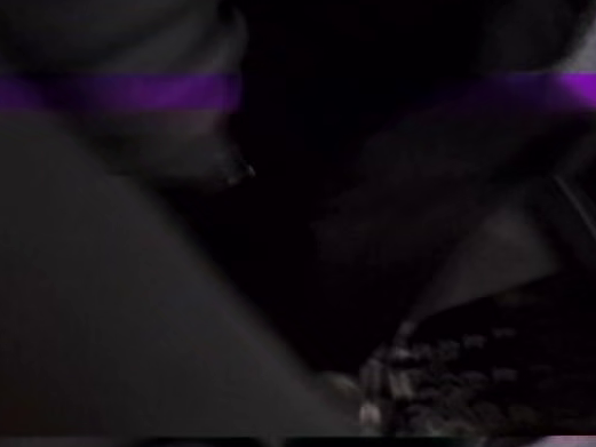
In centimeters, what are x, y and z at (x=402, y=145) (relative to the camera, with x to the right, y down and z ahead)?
(2.3, -1.7, 8.3)

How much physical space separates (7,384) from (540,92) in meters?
0.132

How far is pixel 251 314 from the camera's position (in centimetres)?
6.6

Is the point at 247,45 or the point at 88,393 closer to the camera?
the point at 88,393

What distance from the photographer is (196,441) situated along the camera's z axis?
0.091 m

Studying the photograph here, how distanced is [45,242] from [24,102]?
0.020m

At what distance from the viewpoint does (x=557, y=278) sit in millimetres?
114

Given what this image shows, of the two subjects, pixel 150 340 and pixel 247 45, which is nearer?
pixel 150 340

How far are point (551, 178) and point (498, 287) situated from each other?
3.5 centimetres

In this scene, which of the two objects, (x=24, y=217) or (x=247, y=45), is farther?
(x=247, y=45)

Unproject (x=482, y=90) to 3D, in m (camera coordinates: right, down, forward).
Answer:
(0.041, -0.030, 0.086)

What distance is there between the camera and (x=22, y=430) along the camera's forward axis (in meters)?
0.068

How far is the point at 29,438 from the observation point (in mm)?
76

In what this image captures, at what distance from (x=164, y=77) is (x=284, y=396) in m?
0.058

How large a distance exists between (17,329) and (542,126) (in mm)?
120

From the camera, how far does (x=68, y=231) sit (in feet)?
0.168

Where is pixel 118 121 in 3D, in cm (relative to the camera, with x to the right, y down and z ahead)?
(-3.2, -1.8, 6.2)

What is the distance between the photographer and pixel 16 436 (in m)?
0.068

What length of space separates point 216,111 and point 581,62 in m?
0.125

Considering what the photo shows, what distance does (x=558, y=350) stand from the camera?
4.42 inches

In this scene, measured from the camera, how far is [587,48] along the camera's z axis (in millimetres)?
132
